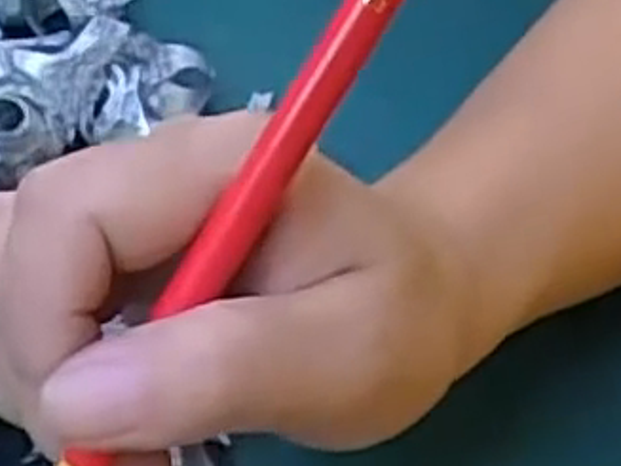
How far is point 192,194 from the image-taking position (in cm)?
20.6

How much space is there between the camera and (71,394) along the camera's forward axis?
0.648 feet

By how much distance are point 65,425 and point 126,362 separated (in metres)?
0.014

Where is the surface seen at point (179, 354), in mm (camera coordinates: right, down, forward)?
(-21, 20, 197)

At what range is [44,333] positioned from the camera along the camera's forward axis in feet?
0.653

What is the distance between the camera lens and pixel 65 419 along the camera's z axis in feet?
0.647

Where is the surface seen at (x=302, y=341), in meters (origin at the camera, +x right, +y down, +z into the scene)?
(-0.001, 0.018, 0.205)

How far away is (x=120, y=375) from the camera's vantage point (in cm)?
19.7

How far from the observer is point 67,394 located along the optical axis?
0.197m

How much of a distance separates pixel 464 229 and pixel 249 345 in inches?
3.39

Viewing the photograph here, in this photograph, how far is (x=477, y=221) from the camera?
0.273m

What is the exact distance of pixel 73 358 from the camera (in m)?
0.199

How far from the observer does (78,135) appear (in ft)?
1.174

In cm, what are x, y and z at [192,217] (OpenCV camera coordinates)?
(-2.0, -0.3, 20.7)
